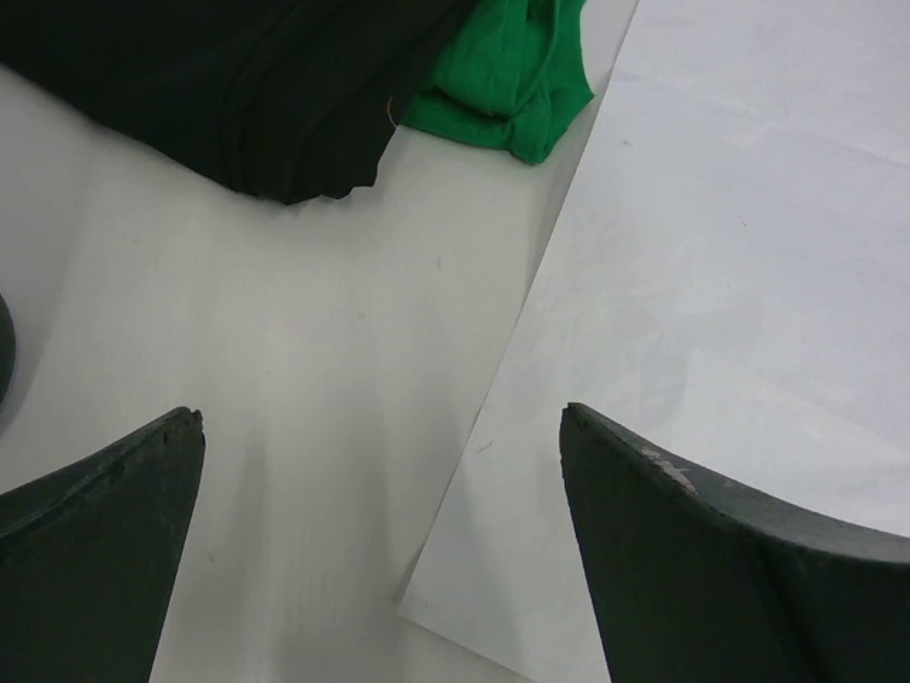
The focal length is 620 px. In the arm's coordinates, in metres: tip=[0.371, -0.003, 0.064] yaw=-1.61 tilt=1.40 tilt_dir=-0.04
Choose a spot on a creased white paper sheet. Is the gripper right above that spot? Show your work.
Creased white paper sheet: pixel (752, 312)
Where the gripper would land: (379, 483)
Gap right in the image ≈ 0.139 m
Gap up in the image ≈ 0.063 m
Image right, in the arm's axes = (cos(yaw), sin(yaw)) = (cos(-1.61), sin(-1.61)) = (-0.039, -0.999)
Image up, in the arm's axes = (-sin(yaw), cos(yaw)) = (0.999, -0.039)
Move = gap right × image right + gap up × image up = 0.139 × (-0.039, -0.999) + 0.063 × (0.999, -0.039) = (0.058, -0.141) m
Goal = tip + move = (0.371, -0.003) + (0.058, -0.141) = (0.429, -0.144) m
Distance to move = √(0.058² + (-0.141)²) = 0.152 m
Lined up (within 0.02 m)? 0.152 ≥ 0.02, so no
